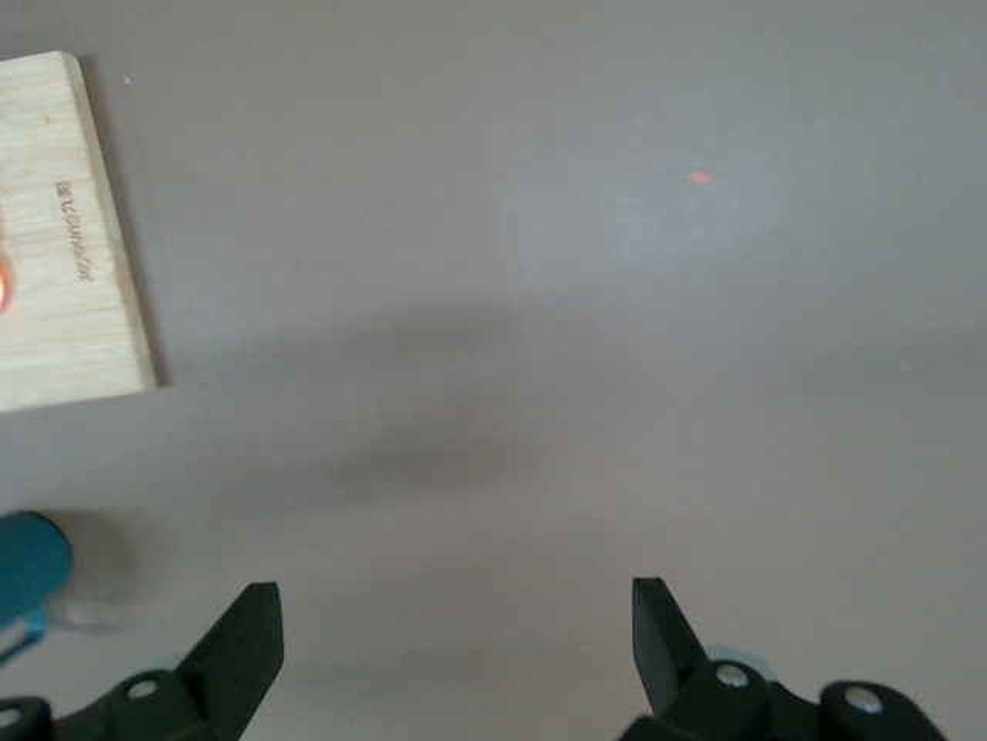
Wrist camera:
**Question:** Align with the cup at pixel (28, 562): left or right? Tell me briefly.
**Answer:** That's left.

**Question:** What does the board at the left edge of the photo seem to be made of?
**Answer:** It seems to be made of pale, light-grained wood.

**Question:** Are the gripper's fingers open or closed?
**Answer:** Wide open

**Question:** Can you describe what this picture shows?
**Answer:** A mostly bare grey surface with part of a wooden board and a blue mug-like object at the left edge, a small orange speck at the upper right, and two black gripper fingers at the bottom.

**Question:** How far is it, along the gripper's heading, from the fingertips to the cup at pixel (28, 562), in cm? Tell me briefly.
**Answer:** Roughly 27.1cm.

